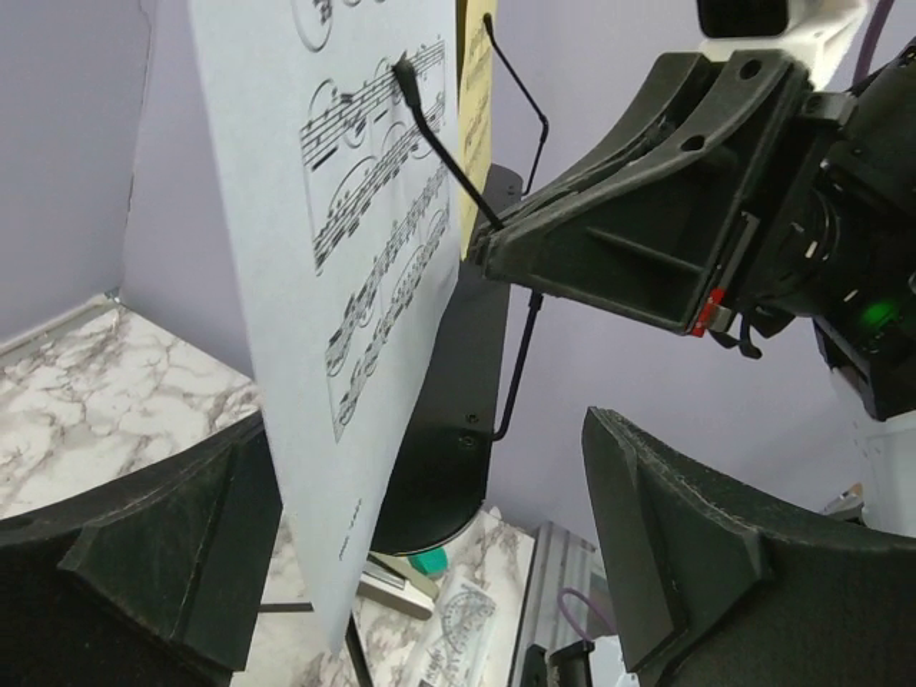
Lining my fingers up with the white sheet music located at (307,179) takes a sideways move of 0.018 metres to the left.
